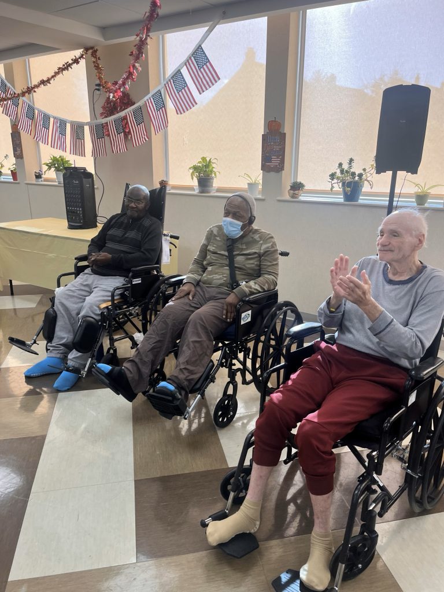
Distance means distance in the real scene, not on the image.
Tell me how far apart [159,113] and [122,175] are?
1.46 m

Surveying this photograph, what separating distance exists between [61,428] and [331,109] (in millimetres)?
3154

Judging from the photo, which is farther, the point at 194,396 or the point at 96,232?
the point at 96,232

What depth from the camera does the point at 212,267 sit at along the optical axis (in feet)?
8.39

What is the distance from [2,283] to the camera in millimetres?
4828

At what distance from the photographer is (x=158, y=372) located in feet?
7.86

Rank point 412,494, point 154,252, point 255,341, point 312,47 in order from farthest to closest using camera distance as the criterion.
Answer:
point 312,47 > point 154,252 > point 255,341 > point 412,494

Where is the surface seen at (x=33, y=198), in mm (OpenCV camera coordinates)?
(-2631, -1362, 5801)

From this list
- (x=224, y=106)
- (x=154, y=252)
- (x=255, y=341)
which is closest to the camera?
(x=255, y=341)

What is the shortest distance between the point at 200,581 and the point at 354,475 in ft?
2.83

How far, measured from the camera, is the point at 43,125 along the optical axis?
3.80 metres

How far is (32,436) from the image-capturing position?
7.00 ft

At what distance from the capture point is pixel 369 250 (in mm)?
3355

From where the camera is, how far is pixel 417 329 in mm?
1489

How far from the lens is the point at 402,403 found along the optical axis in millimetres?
1457

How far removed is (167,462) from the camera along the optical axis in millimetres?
1968

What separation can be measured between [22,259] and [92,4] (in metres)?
2.26

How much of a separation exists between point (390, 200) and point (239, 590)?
98.0 inches

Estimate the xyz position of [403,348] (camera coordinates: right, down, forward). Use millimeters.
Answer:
(636, 186, 1455)

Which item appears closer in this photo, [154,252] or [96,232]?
[154,252]

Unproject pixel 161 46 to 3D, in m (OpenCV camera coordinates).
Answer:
(-0.62, -2.55, 4.24)

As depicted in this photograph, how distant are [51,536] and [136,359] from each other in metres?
0.86

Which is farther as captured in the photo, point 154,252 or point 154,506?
point 154,252
